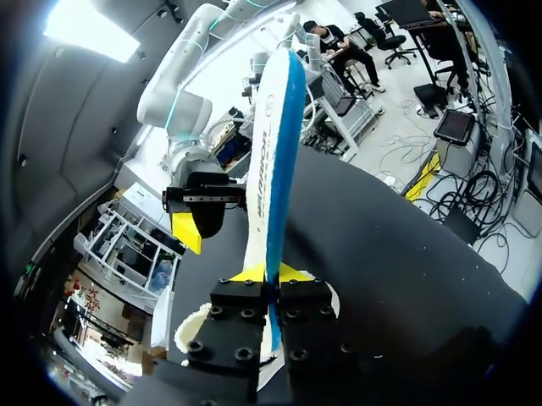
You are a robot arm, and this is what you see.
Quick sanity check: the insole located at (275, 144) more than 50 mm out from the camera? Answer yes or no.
yes
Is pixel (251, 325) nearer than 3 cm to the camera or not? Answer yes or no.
no
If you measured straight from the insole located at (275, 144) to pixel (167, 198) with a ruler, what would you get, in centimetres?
Measured in 3D, the distance from the insole located at (275, 144) to pixel (167, 198) is 19 cm.
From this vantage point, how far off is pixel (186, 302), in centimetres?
The distance between the lens and pixel (186, 302) is 43 cm.
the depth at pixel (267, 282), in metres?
The z-distance from the camera to pixel (267, 282) is 0.10 m.
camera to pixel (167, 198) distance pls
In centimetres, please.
The depth of pixel (167, 198) is 20 cm.
